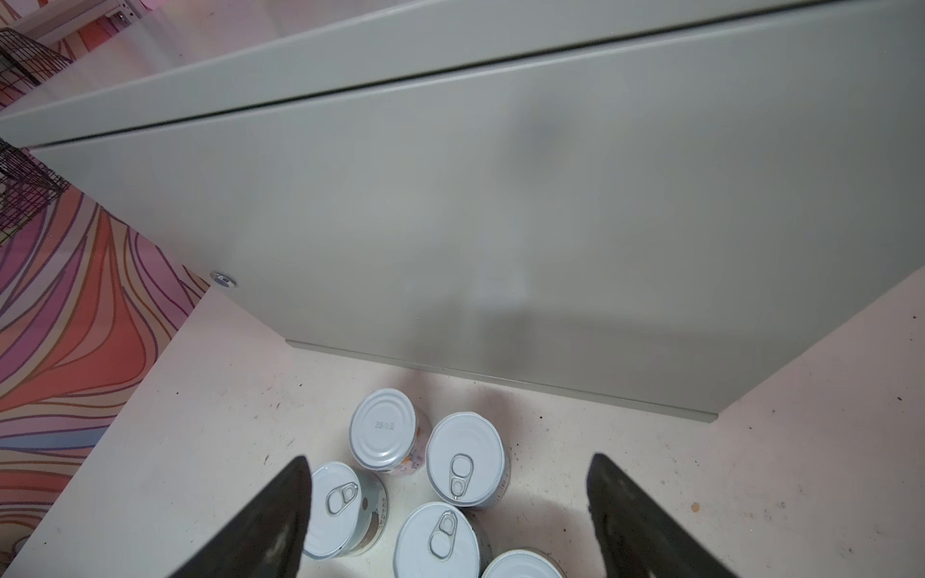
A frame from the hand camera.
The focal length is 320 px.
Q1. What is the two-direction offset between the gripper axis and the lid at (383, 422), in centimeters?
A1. 5.9cm to the left; 18.2cm down

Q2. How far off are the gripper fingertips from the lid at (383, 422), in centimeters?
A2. ~26.5cm

